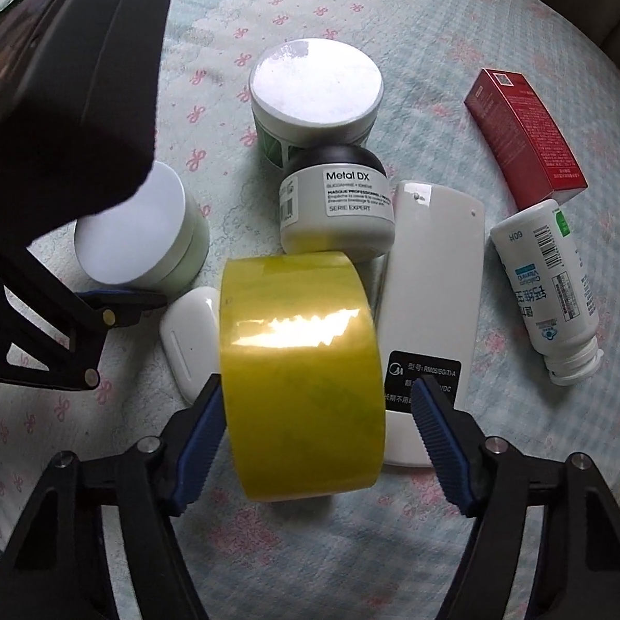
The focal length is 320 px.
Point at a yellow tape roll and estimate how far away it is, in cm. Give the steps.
Position in the image: (300, 356)
Endpoints: (222, 383), (380, 369)
Span in the image = √((380 - 222)² + (383 - 369)²) = 159 px
True span ≈ 4.3 cm
Distance from the camera = focal length × true span / span in the image = 320 × 4.3 / 159 = 8.7 cm
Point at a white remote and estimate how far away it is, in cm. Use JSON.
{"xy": [430, 299], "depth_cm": 15.9}
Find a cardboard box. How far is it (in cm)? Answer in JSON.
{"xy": [533, 156], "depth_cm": 15.4}
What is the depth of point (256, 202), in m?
0.18
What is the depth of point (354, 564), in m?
0.14
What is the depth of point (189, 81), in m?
0.19
